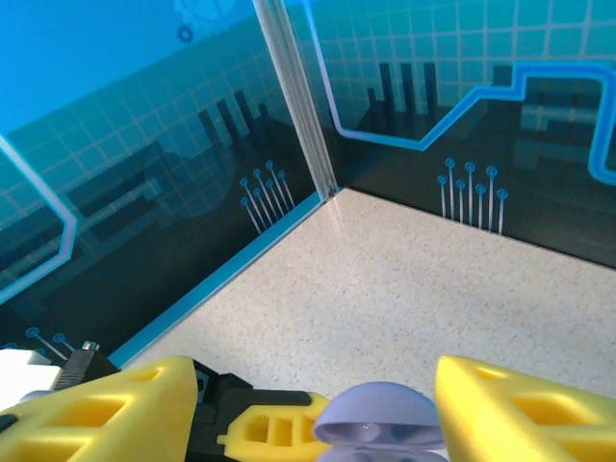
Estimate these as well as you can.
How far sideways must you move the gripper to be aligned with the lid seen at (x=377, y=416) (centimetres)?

Right: 2.0cm.

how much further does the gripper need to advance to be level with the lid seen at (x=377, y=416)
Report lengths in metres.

0.013m.

